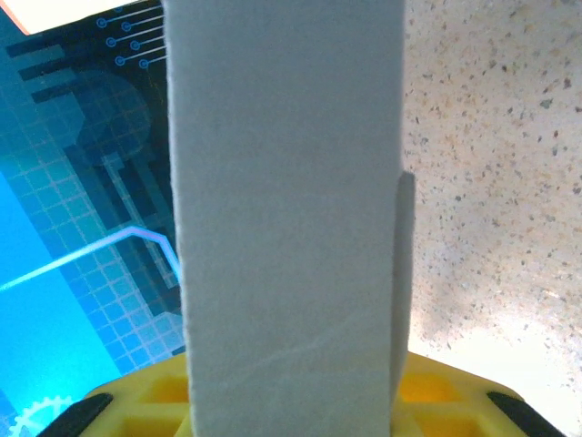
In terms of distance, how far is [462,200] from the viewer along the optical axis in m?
0.191

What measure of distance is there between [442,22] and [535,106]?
0.055 m

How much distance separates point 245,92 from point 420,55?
0.157m

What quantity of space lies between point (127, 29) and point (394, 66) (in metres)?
0.806

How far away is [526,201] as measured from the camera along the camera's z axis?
0.511 ft

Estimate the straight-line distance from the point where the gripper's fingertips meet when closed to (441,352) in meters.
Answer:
0.240

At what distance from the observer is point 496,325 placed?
8.28 inches

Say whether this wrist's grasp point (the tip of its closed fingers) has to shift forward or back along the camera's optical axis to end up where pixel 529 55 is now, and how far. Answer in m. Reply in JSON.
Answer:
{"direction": "forward", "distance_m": 0.035}

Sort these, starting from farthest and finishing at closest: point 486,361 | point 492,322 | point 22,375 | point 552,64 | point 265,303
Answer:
1. point 22,375
2. point 486,361
3. point 492,322
4. point 552,64
5. point 265,303

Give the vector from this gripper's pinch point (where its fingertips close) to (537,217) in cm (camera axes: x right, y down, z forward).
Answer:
(10.6, -3.7, 6.1)

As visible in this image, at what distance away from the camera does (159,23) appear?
706mm

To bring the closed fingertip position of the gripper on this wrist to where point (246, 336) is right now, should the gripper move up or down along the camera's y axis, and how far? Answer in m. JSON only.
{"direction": "up", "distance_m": 0.018}

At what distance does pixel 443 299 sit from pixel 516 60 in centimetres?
16.9

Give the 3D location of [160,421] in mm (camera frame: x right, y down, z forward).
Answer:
(-22, 34, 59)

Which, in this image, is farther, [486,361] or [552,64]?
[486,361]

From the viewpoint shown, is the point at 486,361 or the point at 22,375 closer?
the point at 486,361

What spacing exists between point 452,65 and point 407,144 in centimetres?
5.9

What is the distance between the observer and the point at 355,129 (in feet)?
0.161

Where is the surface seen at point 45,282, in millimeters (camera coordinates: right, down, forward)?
(-479, 117, 682)

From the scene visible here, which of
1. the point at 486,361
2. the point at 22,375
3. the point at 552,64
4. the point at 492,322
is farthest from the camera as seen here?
the point at 22,375

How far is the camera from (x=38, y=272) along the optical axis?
678mm

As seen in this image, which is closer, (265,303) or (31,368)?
(265,303)

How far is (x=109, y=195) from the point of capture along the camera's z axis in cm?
70.4

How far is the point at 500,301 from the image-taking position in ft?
0.651

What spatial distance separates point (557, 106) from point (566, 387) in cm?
14.5

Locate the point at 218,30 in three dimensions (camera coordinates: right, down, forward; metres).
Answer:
(-0.010, -0.026, 0.047)

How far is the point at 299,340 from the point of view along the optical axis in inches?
2.09
